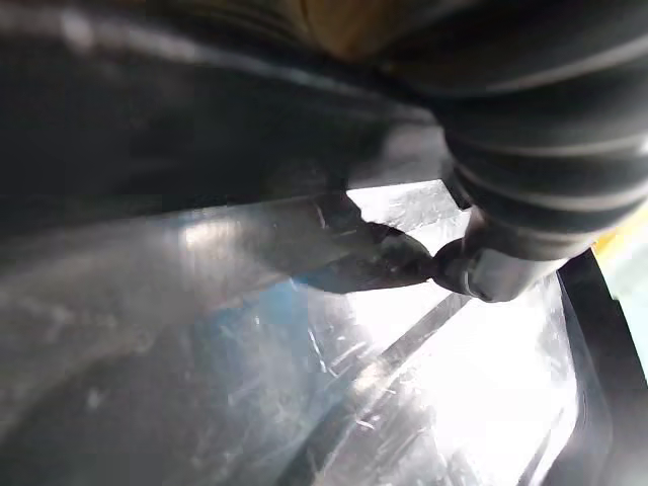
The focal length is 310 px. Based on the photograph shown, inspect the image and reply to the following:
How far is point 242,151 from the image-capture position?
0.066m

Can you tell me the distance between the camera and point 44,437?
0.228 ft

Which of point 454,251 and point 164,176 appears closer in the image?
point 164,176

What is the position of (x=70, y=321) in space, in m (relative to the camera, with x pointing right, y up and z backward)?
(-0.061, -0.016, -0.071)

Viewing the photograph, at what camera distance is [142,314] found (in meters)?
0.079

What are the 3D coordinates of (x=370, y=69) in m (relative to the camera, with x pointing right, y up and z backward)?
(0.008, 0.037, -0.062)

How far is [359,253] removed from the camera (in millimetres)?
106

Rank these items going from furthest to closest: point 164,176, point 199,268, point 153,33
point 199,268
point 164,176
point 153,33

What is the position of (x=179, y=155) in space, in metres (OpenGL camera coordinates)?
(-0.030, 0.019, -0.061)

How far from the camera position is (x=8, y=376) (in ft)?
0.214

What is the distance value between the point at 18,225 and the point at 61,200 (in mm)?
12

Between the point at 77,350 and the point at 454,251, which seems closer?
the point at 77,350

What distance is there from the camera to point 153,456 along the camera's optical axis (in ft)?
0.272

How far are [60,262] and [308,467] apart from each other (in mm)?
97

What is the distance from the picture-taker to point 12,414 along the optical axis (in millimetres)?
66

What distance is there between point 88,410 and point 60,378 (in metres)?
0.011

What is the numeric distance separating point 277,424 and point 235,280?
0.052m

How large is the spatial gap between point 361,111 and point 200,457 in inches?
4.13

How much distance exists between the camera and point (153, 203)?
0.071 meters

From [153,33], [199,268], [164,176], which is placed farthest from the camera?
[199,268]

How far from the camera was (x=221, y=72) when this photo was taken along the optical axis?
4.8 centimetres

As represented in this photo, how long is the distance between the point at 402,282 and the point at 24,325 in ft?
0.348

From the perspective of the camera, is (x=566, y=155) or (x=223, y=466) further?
(x=223, y=466)
